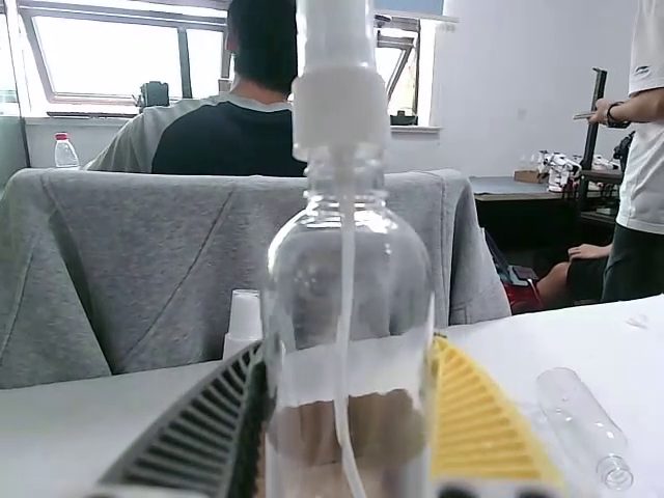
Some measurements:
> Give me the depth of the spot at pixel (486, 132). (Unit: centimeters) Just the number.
293
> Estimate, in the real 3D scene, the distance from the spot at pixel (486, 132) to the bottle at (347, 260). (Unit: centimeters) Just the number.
307
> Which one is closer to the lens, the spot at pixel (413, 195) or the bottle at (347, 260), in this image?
bottle at (347, 260)
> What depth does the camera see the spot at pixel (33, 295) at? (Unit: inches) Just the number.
17
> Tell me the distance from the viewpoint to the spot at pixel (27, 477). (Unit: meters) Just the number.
0.34
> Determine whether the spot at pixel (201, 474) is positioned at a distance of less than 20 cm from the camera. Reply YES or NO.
YES
